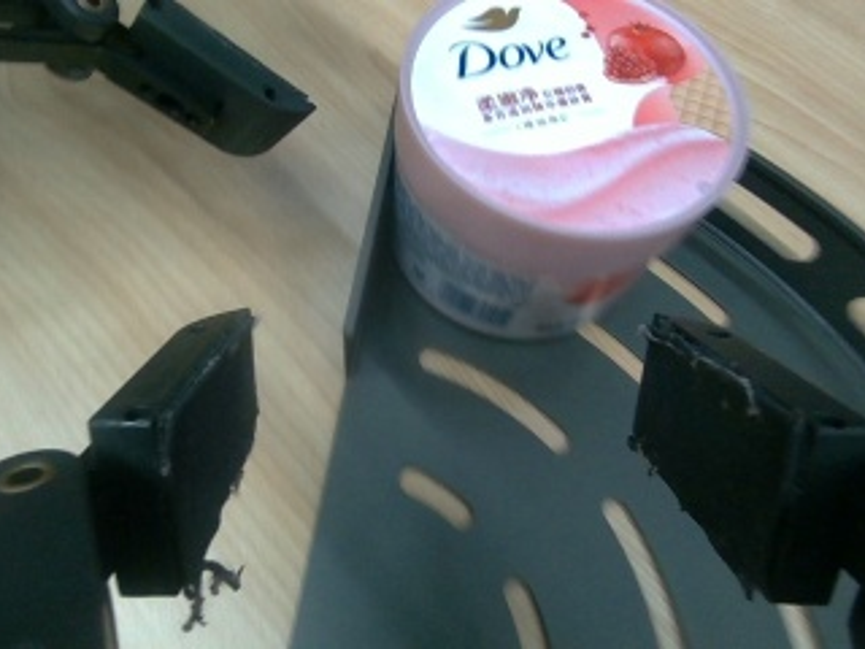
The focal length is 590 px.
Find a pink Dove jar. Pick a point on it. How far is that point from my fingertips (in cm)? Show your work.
Where the fingertips would meet: at (434, 358), depth ≈ 11.2 cm
Pink Dove jar: at (569, 114), depth ≈ 15.6 cm
Forward = object depth - fingertip depth = 15.6 - 11.2 = 4.4 cm
Right of the fingertips ≈ 3.9 cm
Down from the fingertips ≈ -6.2 cm
Total distance = sqrt(forward^2 + right^2 + down^2) = sqrt(4.4^2 + 3.9^2 + (-6.2)^2) = 8.5 cm
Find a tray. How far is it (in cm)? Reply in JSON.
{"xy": [506, 536], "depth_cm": 17.9}
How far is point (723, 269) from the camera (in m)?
0.220
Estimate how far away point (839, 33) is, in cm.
28.3
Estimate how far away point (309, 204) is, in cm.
22.7
